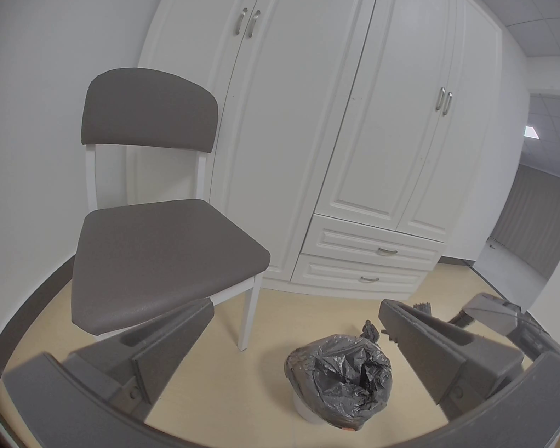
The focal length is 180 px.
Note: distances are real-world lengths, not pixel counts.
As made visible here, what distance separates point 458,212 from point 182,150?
1291mm

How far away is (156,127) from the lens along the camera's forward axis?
410 millimetres

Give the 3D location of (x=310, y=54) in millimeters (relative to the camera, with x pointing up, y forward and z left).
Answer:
(551, 450, -91)

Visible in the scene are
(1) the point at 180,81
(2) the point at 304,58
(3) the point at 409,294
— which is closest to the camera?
(1) the point at 180,81

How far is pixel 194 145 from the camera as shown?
51.4 centimetres

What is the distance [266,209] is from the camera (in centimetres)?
69.7

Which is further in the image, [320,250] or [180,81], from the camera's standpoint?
[320,250]

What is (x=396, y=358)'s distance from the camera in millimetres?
611

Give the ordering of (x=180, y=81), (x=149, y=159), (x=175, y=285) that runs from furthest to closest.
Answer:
(x=149, y=159) > (x=180, y=81) > (x=175, y=285)

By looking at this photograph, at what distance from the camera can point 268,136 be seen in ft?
1.90

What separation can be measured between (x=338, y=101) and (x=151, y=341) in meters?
0.69

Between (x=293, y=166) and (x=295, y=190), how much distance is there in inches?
3.55

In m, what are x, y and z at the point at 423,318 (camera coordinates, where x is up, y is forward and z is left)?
(-0.041, 0.059, -0.059)

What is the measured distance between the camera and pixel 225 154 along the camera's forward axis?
605mm

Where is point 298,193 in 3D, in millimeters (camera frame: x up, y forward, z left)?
(112, 668, -67)

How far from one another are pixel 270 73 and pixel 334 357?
34.54 inches

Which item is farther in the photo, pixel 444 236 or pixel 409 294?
pixel 409 294

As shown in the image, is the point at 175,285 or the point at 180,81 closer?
the point at 175,285

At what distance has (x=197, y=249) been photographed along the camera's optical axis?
1.204 feet

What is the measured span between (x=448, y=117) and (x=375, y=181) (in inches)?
17.68

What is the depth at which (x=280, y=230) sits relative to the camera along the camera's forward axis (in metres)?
0.74

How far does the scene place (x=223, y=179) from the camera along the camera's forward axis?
645 millimetres

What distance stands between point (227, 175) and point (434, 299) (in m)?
1.54
